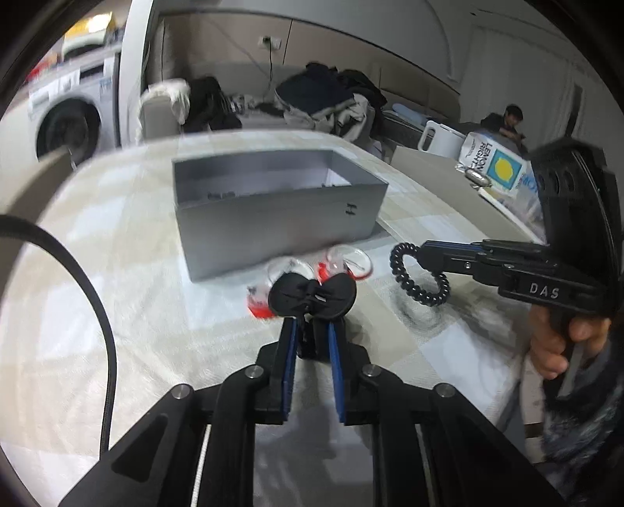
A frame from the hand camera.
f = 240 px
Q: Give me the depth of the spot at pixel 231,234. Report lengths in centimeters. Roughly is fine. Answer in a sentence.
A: The range from the camera to the spot at pixel 231,234 is 16 centimeters.
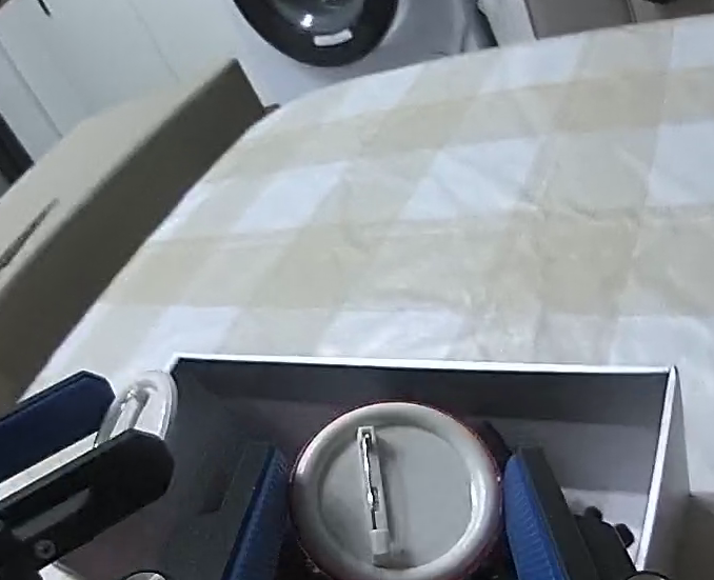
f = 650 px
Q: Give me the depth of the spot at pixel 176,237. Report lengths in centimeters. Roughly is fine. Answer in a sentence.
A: The range from the camera to the spot at pixel 176,237 is 51 centimeters.
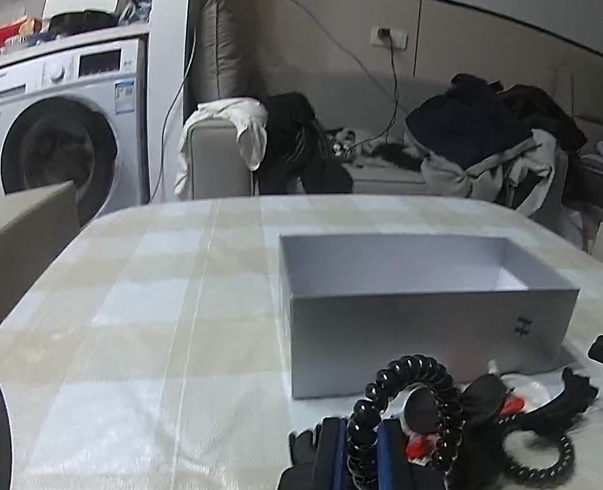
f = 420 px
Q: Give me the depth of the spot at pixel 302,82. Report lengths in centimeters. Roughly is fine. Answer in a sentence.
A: The range from the camera to the spot at pixel 302,82 is 176 centimeters.
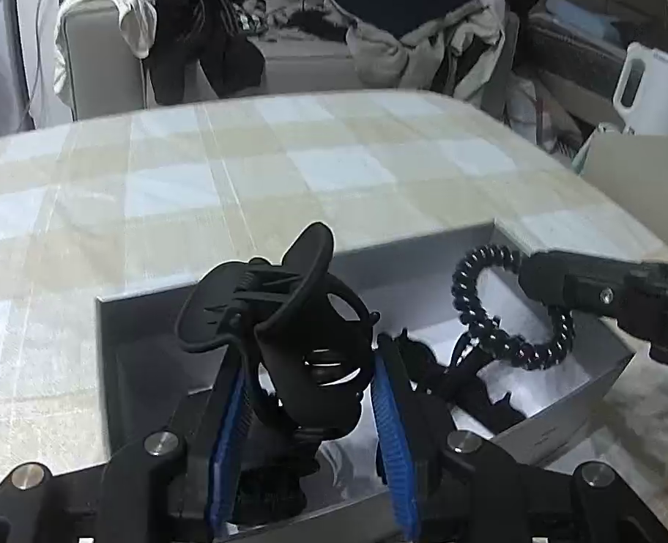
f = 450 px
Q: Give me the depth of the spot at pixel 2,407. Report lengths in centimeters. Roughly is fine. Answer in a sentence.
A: The range from the camera to the spot at pixel 2,407 is 17 centimeters.
